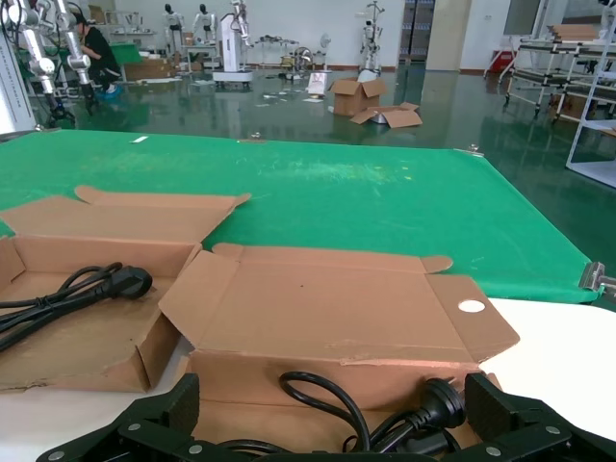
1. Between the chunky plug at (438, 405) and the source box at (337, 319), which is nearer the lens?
The chunky plug.
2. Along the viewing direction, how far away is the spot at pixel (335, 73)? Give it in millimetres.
5786 millimetres.
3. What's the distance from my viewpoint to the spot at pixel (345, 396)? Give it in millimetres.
278 millimetres.
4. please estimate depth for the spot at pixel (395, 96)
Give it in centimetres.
454.4 centimetres.
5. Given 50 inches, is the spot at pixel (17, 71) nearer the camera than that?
No.
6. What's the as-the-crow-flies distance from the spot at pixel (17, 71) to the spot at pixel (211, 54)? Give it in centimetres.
447.6 centimetres.
